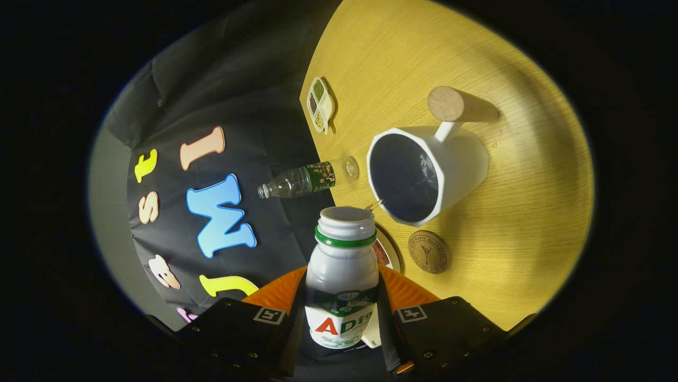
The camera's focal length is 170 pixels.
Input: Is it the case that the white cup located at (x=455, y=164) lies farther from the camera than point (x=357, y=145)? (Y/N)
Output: N
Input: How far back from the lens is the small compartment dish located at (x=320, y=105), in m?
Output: about 0.444 m
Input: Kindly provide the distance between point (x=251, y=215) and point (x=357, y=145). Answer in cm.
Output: about 48.8 cm
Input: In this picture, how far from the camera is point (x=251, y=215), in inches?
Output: about 23.4 in
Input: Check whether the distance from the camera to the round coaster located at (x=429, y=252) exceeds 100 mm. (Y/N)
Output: Y
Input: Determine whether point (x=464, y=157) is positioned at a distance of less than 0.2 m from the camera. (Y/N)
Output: Y
